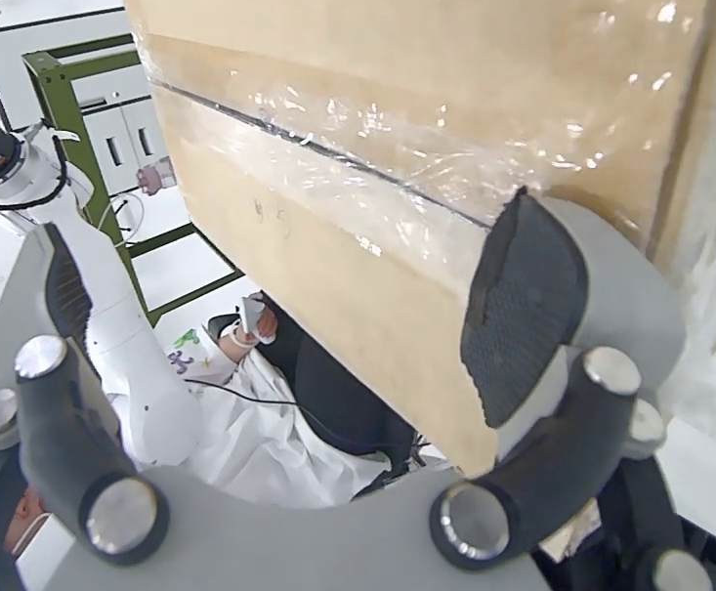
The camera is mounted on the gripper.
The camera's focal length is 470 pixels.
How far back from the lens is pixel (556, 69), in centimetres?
8.2 centimetres.

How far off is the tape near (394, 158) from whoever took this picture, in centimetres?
13.7 centimetres.

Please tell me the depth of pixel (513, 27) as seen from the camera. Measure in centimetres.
8.4 centimetres.

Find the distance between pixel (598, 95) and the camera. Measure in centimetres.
7.9 centimetres.

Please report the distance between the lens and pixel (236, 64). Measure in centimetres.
18.0 centimetres.

